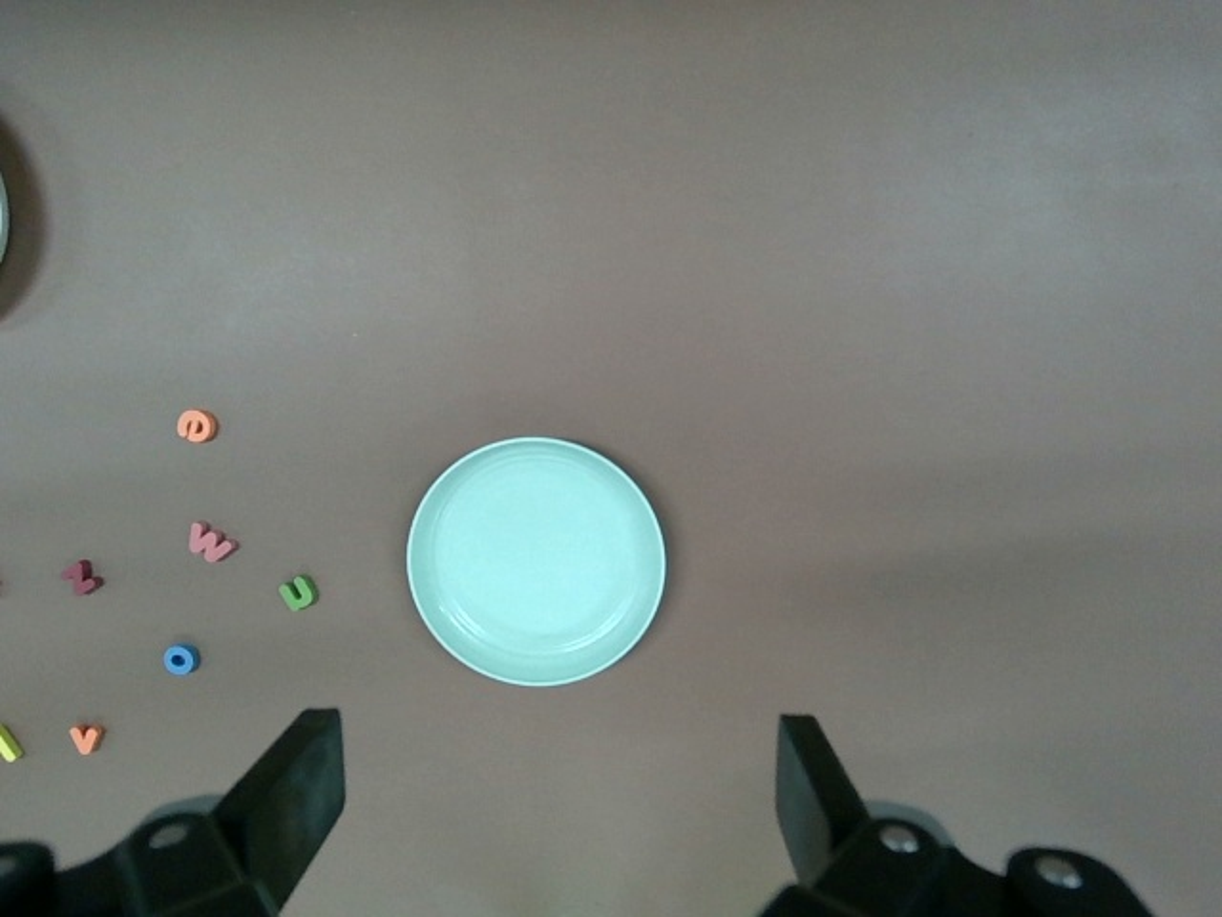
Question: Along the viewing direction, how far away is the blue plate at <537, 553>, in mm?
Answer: Around 588 millimeters.

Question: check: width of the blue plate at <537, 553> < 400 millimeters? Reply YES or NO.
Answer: YES

